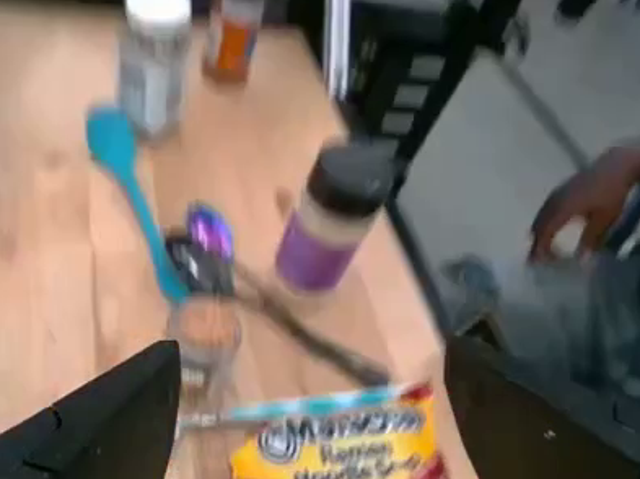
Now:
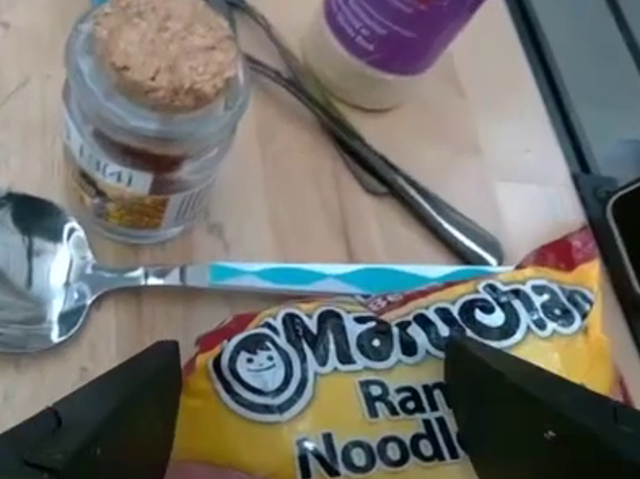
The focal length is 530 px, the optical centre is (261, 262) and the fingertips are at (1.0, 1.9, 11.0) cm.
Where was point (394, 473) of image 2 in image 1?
out of view
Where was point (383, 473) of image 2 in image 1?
out of view
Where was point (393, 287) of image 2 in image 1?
[327, 413]
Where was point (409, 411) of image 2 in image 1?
[341, 458]
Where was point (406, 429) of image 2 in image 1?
[338, 466]
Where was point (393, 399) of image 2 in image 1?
[334, 453]
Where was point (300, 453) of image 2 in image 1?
[294, 478]
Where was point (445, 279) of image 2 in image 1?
[354, 407]
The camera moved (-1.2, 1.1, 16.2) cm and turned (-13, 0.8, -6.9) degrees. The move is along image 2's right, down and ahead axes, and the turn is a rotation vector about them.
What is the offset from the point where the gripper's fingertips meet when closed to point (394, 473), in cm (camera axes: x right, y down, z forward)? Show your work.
Match in image 1: out of view, so can't triangulate
Depth by eye ≈ 9.6 cm
Right of the camera = (x - centre x) × depth / focal length = (394 - 261) × 9.6 / 530 = 2.4 cm
Down from the camera = (y - centre y) × depth / focal length = (473 - 262) × 9.6 / 530 = 3.8 cm
From the fingertips = (right, down, depth) - fingertips = (2.4, 3.8, 9.6) - (1.0, 1.9, 11.0) = (1.4, 1.9, -1.4) cm
Between the fingers? maybe
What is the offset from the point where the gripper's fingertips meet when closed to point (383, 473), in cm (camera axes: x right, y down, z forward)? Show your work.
Match in image 1: out of view, so can't triangulate
Depth by eye ≈ 9.6 cm
Right of the camera = (x - centre x) × depth / focal length = (383 - 261) × 9.6 / 530 = 2.2 cm
Down from the camera = (y - centre y) × depth / focal length = (473 - 262) × 9.6 / 530 = 3.8 cm
From the fingertips = (right, down, depth) - fingertips = (2.2, 3.8, 9.6) - (1.0, 1.9, 11.0) = (1.2, 1.9, -1.4) cm
Between the fingers? maybe
